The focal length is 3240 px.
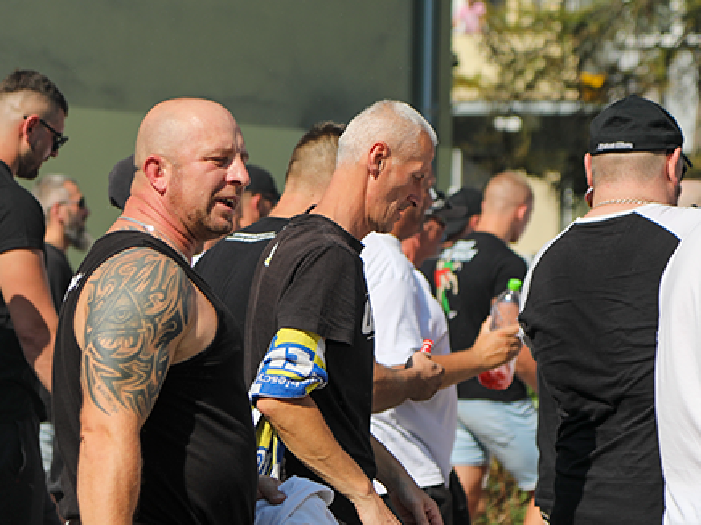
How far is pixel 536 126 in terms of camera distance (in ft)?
218

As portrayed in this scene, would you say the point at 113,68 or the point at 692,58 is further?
the point at 692,58

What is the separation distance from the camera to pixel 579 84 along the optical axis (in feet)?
205

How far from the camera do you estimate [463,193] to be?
17.8m

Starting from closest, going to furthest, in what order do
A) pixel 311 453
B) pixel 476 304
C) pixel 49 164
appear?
pixel 311 453
pixel 476 304
pixel 49 164

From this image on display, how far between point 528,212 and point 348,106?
11836 mm

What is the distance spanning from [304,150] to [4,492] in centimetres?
153

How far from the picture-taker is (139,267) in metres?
6.47

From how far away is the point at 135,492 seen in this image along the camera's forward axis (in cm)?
631

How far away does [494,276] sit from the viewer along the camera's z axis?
17335mm

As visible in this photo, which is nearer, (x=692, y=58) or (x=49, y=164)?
(x=49, y=164)

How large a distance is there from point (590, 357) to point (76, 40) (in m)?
16.8

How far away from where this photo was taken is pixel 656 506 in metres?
8.70

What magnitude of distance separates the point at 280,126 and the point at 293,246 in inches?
824

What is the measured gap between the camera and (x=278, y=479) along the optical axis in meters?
8.49

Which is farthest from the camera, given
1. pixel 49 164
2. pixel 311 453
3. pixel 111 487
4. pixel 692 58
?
pixel 692 58

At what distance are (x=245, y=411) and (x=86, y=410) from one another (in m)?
0.60

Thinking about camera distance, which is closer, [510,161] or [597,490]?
[597,490]

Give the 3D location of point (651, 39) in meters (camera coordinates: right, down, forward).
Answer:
(5.92, -4.39, 64.20)

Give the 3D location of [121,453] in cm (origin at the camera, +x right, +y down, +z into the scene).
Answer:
(-45, 37, 629)

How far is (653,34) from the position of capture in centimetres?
6084

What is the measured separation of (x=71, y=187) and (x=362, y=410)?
37.2 ft

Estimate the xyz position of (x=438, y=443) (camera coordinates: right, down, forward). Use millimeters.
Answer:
(320, 664, 11849)
